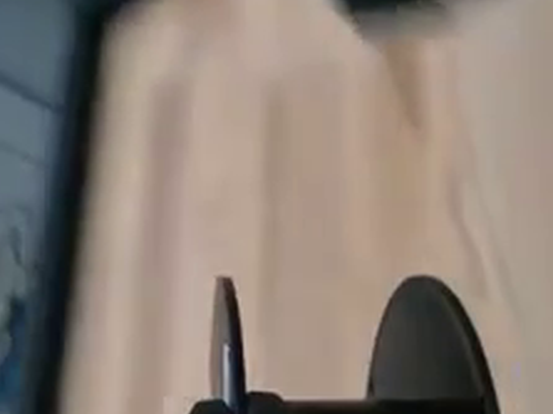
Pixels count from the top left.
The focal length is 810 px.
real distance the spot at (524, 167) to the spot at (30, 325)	263 mm
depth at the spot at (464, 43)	299 mm
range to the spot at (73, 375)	397 mm
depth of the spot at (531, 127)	265 mm
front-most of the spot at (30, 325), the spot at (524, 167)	the spot at (524, 167)
